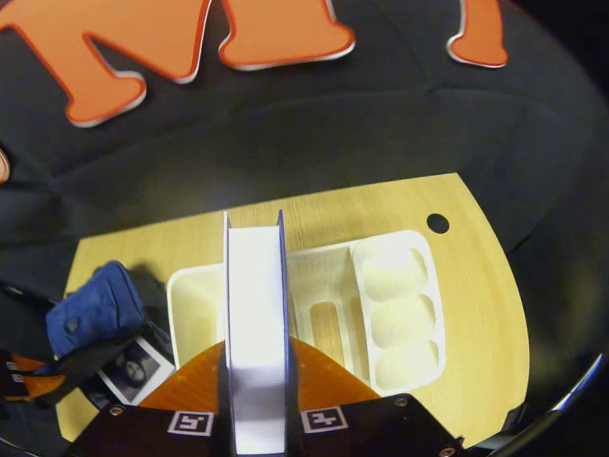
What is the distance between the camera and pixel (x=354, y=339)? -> 39.3 cm from the camera.
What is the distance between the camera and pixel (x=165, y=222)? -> 57.2 cm from the camera.
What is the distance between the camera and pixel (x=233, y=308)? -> 12.2 cm from the camera.
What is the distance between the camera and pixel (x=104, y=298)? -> 36.4 cm from the camera.
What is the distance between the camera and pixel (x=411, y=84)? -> 33.0 cm from the camera.
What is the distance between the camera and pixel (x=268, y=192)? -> 52.2 cm from the camera.
